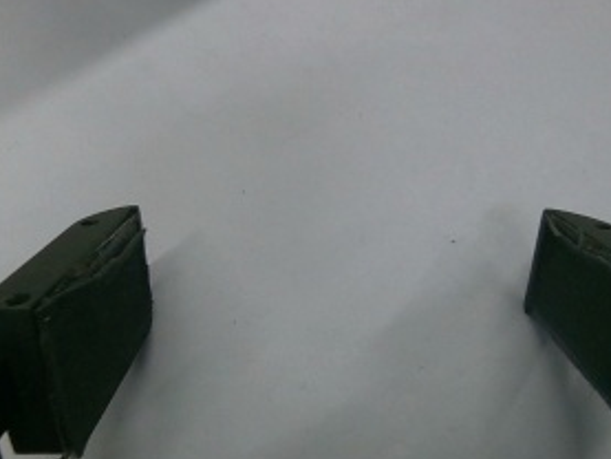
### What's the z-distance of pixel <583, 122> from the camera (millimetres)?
I'd say 124 mm.

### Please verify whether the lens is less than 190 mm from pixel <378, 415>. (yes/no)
Yes

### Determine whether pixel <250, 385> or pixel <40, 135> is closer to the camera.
Pretty sure it's pixel <250, 385>.

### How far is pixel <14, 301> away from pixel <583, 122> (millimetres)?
About 132 mm apart.

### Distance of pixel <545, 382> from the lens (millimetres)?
Close to 94 mm.

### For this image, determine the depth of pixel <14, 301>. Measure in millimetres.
Looks like 61 mm.

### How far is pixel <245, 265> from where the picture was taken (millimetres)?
Roughly 105 mm from the viewpoint.

